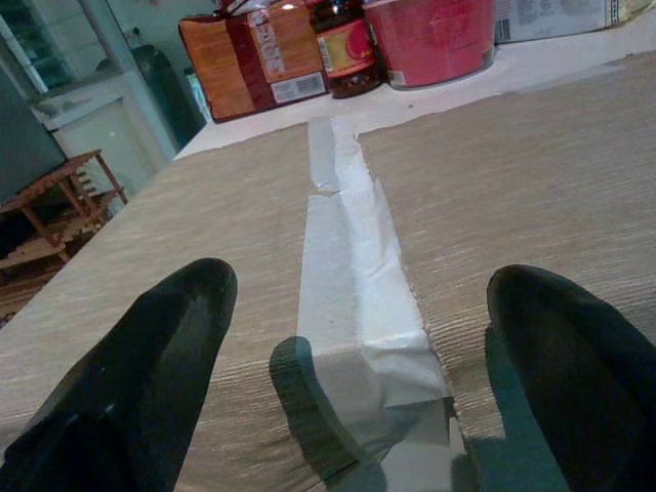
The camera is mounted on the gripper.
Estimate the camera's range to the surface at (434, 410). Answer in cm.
14.7 cm

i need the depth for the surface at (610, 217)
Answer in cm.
15.2 cm

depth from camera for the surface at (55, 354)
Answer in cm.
18.4 cm

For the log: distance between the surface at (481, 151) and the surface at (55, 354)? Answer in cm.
23.8 cm

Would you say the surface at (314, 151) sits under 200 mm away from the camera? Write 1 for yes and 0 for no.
0

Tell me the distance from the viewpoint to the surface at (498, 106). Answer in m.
0.293 m

